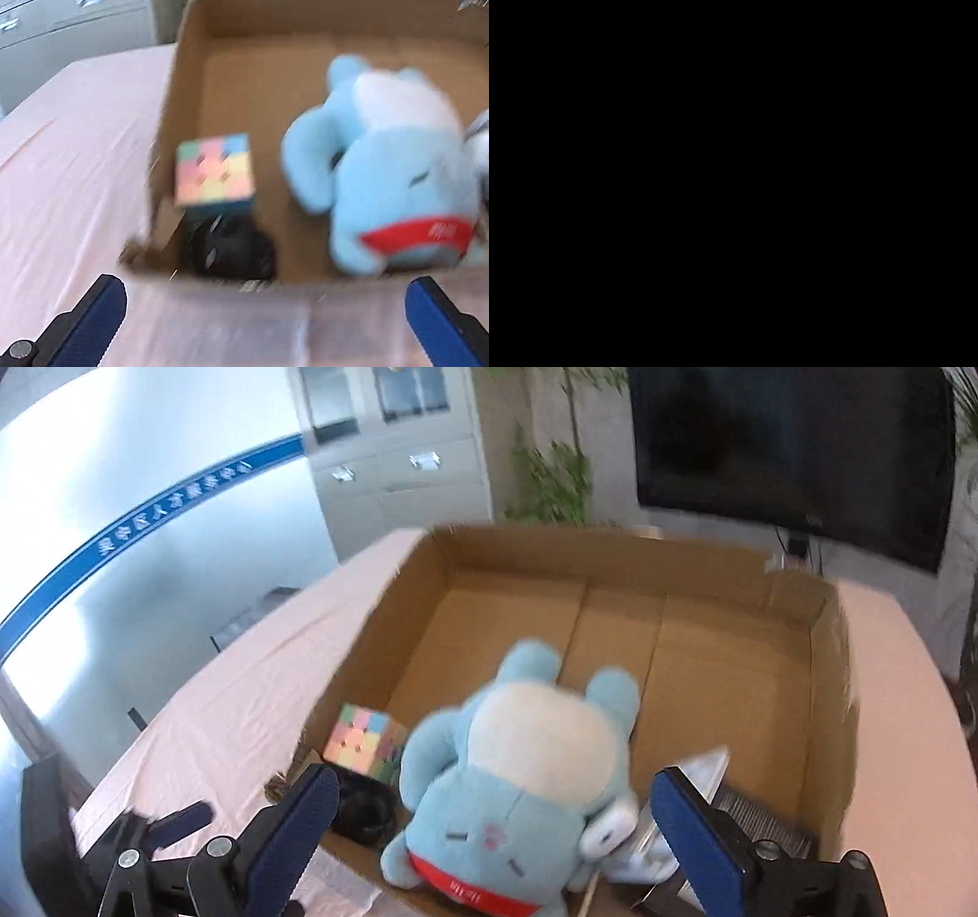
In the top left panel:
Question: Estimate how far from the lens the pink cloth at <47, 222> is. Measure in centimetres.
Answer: From where the picture was taken, the pink cloth at <47, 222> is about 32.3 centimetres away.

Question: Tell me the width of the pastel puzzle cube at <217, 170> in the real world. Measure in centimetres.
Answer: To fit around the pastel puzzle cube at <217, 170>, the fingers should spread 5.5 centimetres.

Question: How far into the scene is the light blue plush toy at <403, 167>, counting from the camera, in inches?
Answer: The z-distance from the camera to the light blue plush toy at <403, 167> is 7.9 inches.

